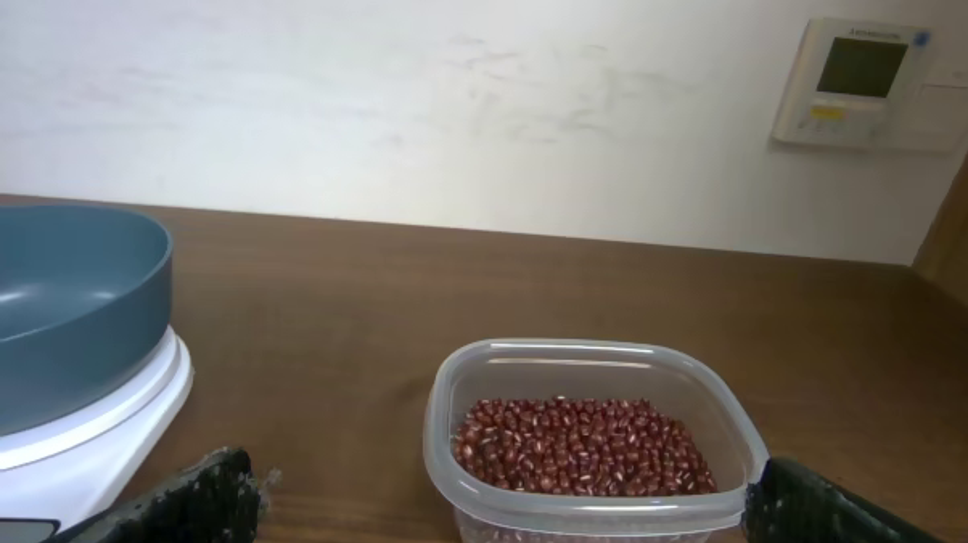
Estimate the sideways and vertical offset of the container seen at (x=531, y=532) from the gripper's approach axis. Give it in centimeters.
You'd move 1 cm right and 12 cm down.
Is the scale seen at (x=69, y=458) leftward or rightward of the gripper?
Left, as far as I can tell.
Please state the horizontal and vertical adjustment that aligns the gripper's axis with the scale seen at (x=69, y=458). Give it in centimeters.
It's 22 cm left and 12 cm down in the gripper's frame.
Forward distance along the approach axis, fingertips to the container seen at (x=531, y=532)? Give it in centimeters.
9 cm forward.
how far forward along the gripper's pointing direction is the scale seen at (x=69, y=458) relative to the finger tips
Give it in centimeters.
About 13 cm.
